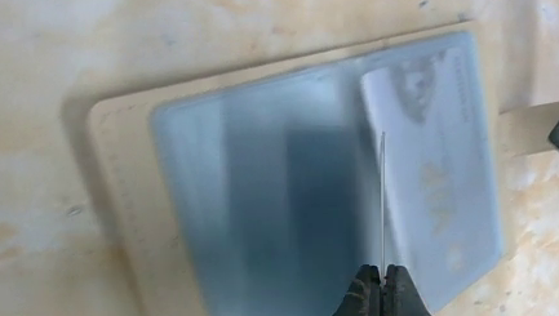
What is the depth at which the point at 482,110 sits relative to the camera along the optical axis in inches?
8.81

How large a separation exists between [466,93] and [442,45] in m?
0.022

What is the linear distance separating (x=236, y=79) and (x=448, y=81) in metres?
0.090

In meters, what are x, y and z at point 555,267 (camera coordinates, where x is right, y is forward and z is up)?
(0.143, 0.268, -0.057)

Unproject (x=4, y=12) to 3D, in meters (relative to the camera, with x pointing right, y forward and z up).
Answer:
(-0.056, 0.131, 0.030)

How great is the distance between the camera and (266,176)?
6.59 inches

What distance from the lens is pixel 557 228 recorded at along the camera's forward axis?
26.8cm

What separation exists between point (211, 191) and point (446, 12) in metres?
0.119

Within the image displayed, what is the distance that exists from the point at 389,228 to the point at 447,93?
0.058m

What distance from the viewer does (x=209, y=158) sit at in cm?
15.7

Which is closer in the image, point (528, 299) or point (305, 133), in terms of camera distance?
point (305, 133)

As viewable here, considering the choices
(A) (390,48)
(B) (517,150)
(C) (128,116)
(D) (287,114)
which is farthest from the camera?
(B) (517,150)

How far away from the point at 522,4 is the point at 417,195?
10.9cm

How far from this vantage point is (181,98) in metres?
0.153

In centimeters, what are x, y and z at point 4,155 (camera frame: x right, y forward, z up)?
(-5.7, 13.1, 0.0)

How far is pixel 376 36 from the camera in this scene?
0.192m

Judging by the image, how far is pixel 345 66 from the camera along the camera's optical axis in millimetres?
184

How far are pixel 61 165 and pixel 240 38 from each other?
0.190 feet

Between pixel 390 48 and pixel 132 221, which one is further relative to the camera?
pixel 390 48

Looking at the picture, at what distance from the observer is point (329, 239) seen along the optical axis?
18.2cm

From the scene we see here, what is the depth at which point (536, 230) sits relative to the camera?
10.09 inches

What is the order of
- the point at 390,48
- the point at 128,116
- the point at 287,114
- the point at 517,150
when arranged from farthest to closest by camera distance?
the point at 517,150
the point at 390,48
the point at 287,114
the point at 128,116
